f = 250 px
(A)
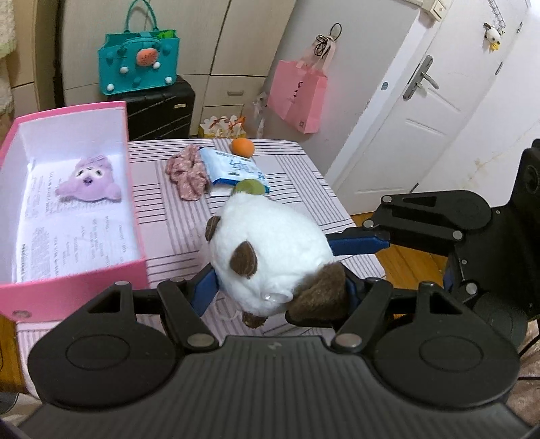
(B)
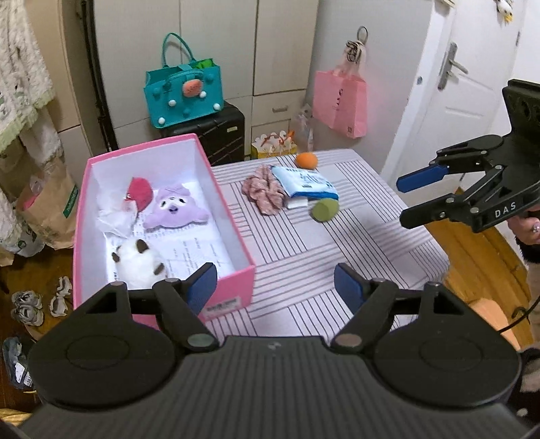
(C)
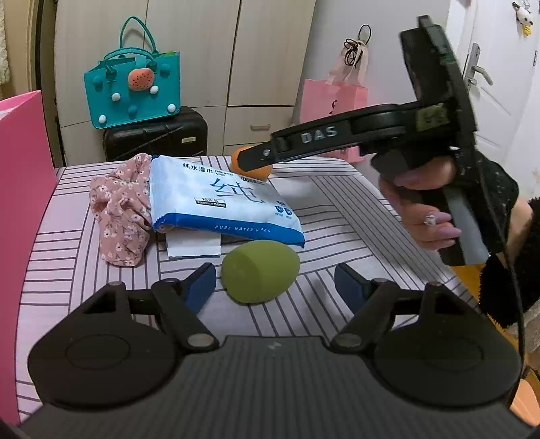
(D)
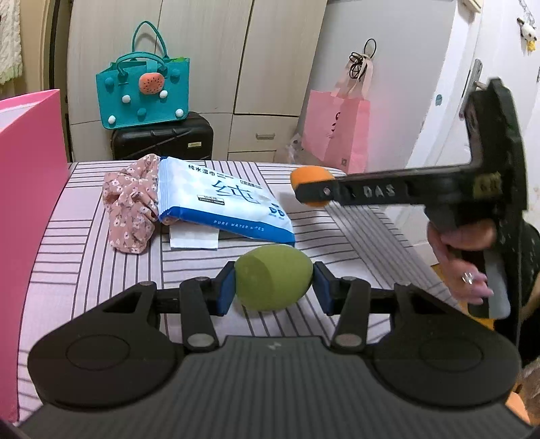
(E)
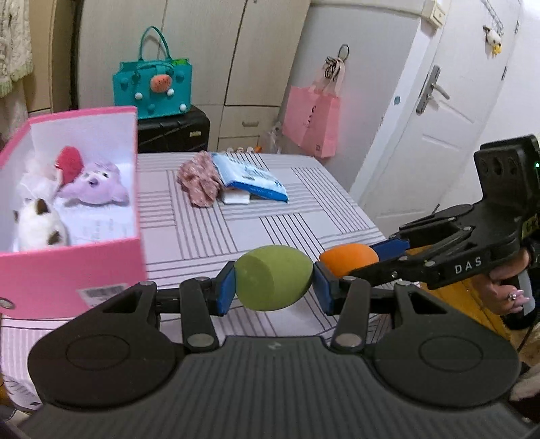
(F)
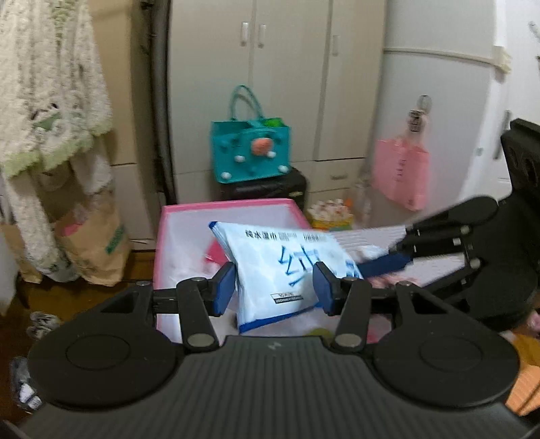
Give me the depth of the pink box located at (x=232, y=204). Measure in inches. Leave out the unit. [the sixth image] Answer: 15.5
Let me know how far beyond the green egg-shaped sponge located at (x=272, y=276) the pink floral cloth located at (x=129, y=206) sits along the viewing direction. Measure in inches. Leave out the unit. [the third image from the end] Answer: 1.5
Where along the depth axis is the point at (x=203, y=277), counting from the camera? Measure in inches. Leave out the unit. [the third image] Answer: 5.0
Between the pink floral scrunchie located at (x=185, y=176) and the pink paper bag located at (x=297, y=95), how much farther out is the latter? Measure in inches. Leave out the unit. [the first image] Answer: 25.7
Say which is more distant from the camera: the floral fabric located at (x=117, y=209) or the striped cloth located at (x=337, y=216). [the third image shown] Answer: striped cloth
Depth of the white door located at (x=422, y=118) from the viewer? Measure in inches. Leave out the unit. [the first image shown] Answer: 39.7
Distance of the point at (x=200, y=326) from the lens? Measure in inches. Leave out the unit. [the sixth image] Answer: 2.7
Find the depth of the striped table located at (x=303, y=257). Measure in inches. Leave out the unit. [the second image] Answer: 15.6
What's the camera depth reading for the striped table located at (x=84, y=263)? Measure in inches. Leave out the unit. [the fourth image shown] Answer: 6.2
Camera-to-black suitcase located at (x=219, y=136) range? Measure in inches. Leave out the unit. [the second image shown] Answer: 39.7
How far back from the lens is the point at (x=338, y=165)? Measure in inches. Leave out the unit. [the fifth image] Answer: 41.6
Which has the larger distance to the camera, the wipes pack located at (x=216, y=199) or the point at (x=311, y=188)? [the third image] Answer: point at (x=311, y=188)
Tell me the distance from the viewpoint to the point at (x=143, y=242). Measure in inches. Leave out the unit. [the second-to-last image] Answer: 11.4
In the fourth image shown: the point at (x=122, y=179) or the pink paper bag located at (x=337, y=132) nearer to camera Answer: point at (x=122, y=179)
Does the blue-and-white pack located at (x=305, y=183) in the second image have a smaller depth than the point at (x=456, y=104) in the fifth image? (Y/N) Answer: Y
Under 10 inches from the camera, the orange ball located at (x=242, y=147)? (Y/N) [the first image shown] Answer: N
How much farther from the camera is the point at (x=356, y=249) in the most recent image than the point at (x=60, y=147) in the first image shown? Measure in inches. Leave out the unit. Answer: 7.1
